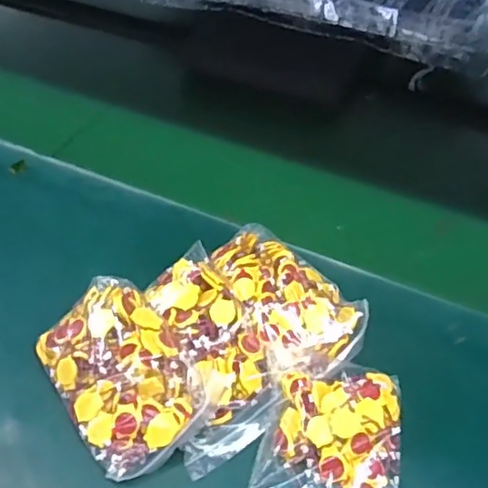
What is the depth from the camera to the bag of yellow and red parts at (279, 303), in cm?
52.1
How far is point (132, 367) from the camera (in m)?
0.43
